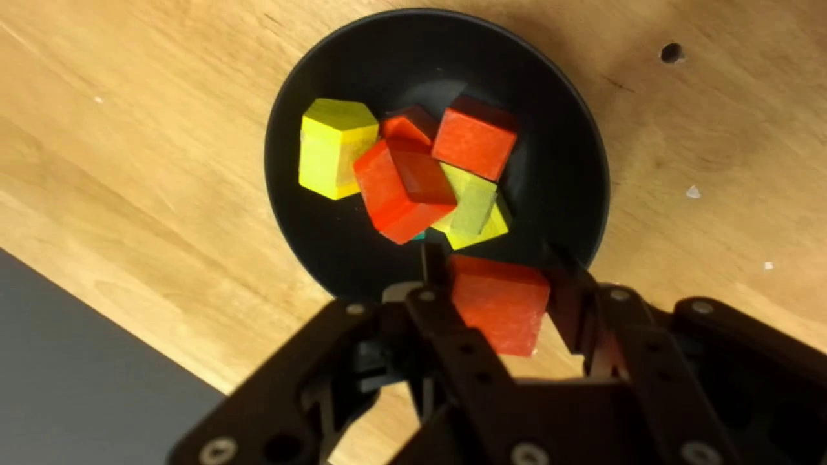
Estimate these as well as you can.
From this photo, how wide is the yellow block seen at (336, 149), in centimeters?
3.2 cm
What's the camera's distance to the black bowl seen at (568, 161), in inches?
9.3 in
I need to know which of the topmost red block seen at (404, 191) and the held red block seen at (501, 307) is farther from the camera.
The topmost red block
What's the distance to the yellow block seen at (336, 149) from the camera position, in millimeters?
232 mm
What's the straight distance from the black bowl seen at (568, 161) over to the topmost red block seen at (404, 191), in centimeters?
8.4 cm
